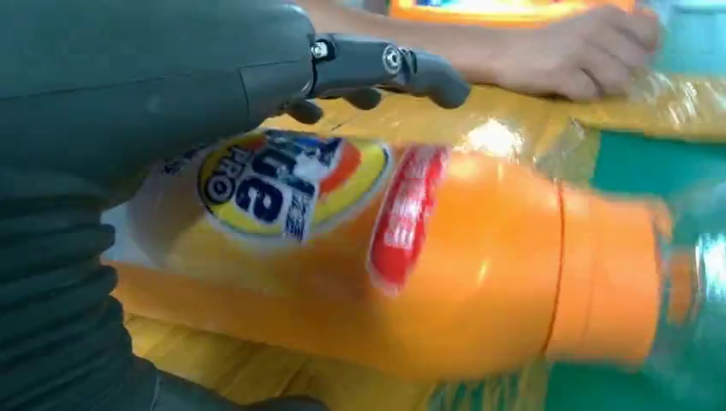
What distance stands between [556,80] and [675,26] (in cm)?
28.7

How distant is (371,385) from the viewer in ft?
0.424

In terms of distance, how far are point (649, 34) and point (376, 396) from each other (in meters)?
0.319

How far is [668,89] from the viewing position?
28.1 centimetres

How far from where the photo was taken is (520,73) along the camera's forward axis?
11.79 inches

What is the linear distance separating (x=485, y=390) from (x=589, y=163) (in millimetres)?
166

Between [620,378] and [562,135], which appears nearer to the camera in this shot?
[620,378]

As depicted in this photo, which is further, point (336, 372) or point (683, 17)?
point (683, 17)

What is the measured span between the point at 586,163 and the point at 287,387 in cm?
20.9

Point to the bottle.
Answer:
(412, 266)

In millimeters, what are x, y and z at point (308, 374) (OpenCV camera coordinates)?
(-19, 61, 134)

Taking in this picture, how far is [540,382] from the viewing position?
0.126 meters

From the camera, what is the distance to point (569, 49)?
11.12 inches

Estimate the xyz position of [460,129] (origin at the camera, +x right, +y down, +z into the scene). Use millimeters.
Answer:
(72, -57, 273)

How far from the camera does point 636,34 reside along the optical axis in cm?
27.4

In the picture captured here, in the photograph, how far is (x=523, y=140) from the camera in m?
0.251

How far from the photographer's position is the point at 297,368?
5.39 inches
